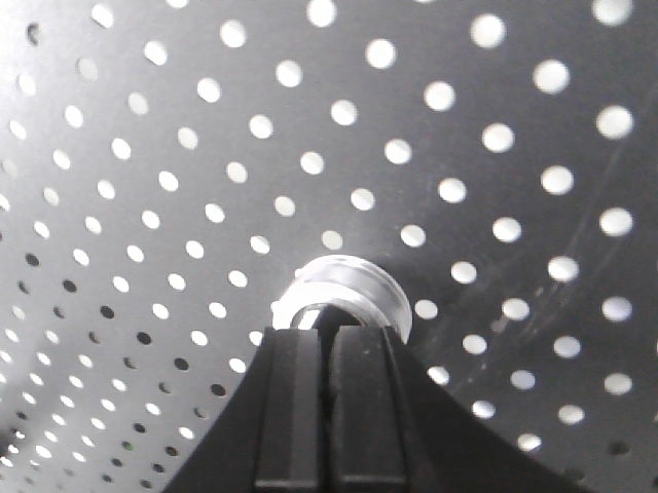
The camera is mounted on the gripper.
Comparing the spot at pixel (581, 422) with the spot at pixel (516, 144), the object at greater depth is the spot at pixel (581, 422).
Comparing the spot at pixel (382, 428) with the spot at pixel (190, 323), the object at greater depth is the spot at pixel (190, 323).
Comparing the spot at pixel (302, 434) with the spot at pixel (636, 122), the object at greater depth is the spot at pixel (636, 122).
Seen from the camera, the spot at pixel (424, 245) lies at a depth of 14.2cm.
